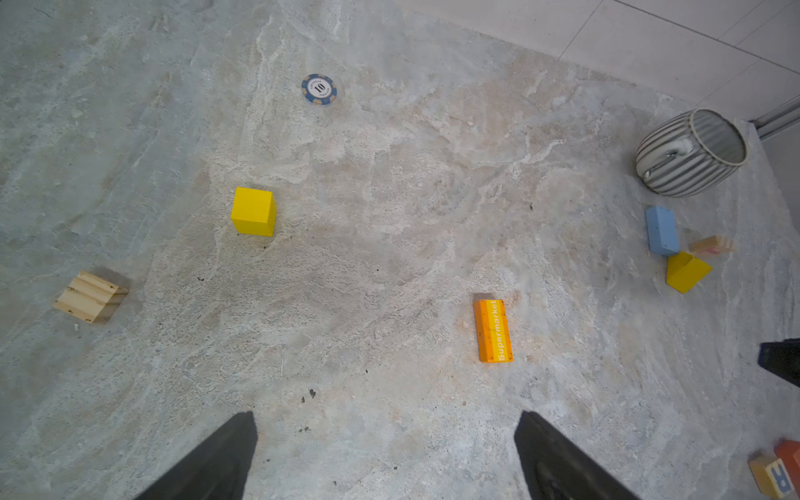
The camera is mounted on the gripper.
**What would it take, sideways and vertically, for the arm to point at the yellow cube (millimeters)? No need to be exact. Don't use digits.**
left: one hundred thirteen millimetres, up: eighteen millimetres

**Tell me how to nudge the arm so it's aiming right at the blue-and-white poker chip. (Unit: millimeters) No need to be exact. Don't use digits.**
left: seventy-five millimetres, up: one hundred fifteen millimetres

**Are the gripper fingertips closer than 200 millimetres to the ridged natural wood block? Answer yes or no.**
no

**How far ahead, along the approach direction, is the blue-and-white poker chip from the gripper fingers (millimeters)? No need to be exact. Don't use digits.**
three hundred twenty-three millimetres

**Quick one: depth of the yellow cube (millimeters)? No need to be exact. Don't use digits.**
two hundred forty-four millimetres

